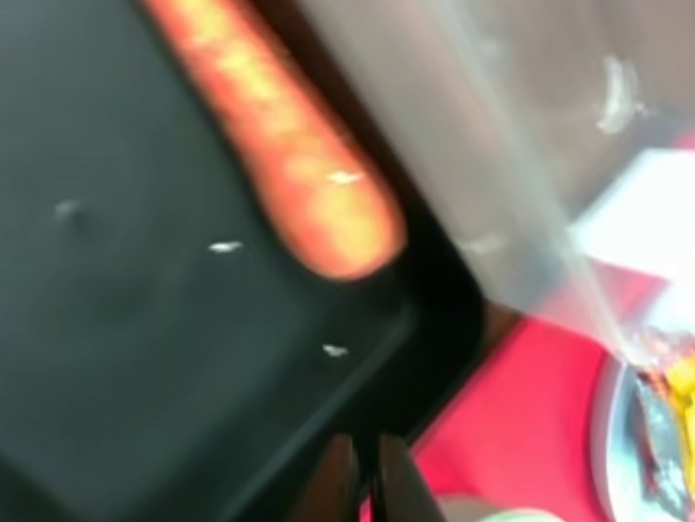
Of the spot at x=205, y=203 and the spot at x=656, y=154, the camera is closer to the spot at x=205, y=203.
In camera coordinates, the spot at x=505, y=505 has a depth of 32 centimetres.
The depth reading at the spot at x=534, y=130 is 31 centimetres.
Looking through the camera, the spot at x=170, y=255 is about 23 centimetres away.
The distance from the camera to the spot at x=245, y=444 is 25 centimetres.
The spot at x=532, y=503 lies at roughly 33 centimetres from the camera.
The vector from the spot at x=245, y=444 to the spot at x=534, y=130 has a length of 19 centimetres.
